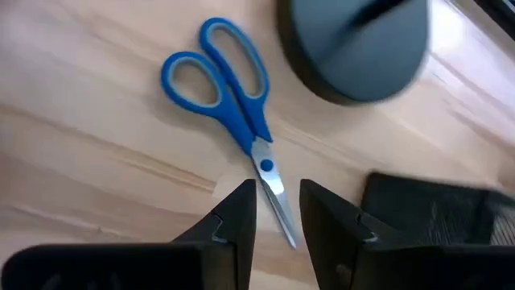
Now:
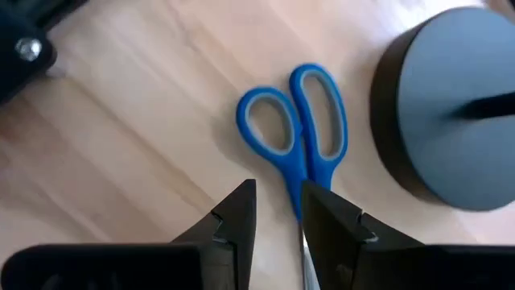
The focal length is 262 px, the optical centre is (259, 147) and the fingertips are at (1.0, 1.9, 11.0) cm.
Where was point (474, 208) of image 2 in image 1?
[383, 96]
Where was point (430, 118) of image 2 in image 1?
[330, 36]
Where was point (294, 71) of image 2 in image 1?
[199, 30]
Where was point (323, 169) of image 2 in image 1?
[255, 107]
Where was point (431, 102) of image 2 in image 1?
[327, 22]
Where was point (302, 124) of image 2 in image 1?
[222, 74]
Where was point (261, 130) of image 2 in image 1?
[190, 91]
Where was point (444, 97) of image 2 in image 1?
[337, 14]
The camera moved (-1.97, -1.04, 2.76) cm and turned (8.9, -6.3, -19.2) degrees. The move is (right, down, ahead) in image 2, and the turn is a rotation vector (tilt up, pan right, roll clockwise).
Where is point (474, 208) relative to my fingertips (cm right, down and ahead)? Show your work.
Match in image 1: (383, 96)
Lens distortion: small
With the camera's turn undone = (383, 96) rotated by (-8.9, 6.3, 19.2) degrees = (423, 185)
Shift in x = 423 - 474 = -51 px
Pixels from centre = 423 - 259 = 164 px
Depth = (focal length * move right - pixels from centre * move ahead) / shift = (262 * (-1.97) - 164 * 2.76) / (-51) = (-516.14 - 452.64) / (-51) = -968.78 / (-51) = 19.0 cm
Right of the camera ~ 15.9 cm
Down from the camera ~ 4.5 cm
Offset = (right, down, depth) - fingertips = (15.9, 4.5, 19.0) - (1.0, 1.9, 11.0) = (14.9, 2.6, 8.0) cm
Would the fingertips close on that exact spot? no
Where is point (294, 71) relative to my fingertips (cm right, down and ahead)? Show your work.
Match in image 1: (199, 30)
Lens distortion: small
With the camera's turn undone = (199, 30) rotated by (-8.9, 6.3, 19.2) degrees = (263, 69)
Shift in x = 263 - 294 = -31 px
Pixels from centre = 263 - 259 = 4 px
Depth = (focal length * move right - pixels from centre * move ahead) / shift = (262 * (-1.97) - 4 * 2.76) / (-31) = (-516.14 - 11.04) / (-31) = -527.18 / (-31) = 17.0 cm
Right of the camera = (x - centre x) * depth / focal length = (294 - 259) * 17.0 / 262 = 2.3 cm
Down from the camera = (y - centre y) * depth / focal length = (71 - 147) * 17.0 / 262 = -4.9 cm
Offset = (right, down, depth) - fingertips = (2.3, -4.9, 17.0) - (1.0, 1.9, 11.0) = (1.3, -6.8, 6.0) cm
Would the fingertips close on that exact spot? no
